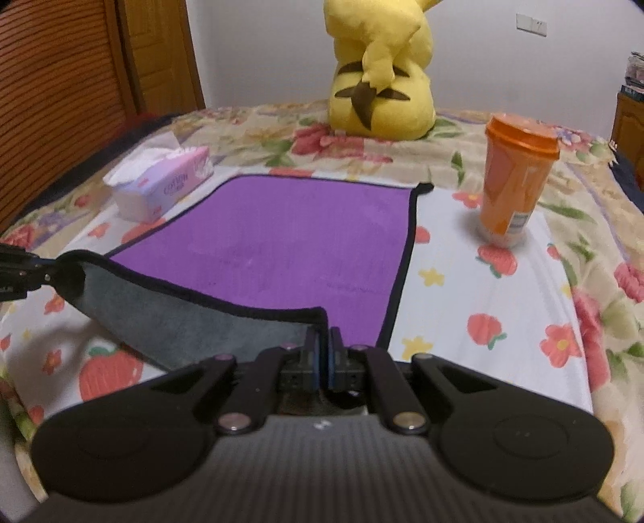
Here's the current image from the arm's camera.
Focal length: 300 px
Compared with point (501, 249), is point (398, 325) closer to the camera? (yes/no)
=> Yes.
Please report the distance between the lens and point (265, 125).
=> 749 mm.
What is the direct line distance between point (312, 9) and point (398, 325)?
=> 1662 mm.
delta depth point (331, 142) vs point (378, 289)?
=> 319 mm.
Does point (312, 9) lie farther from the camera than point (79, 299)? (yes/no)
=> Yes.
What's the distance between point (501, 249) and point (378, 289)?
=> 156 mm.
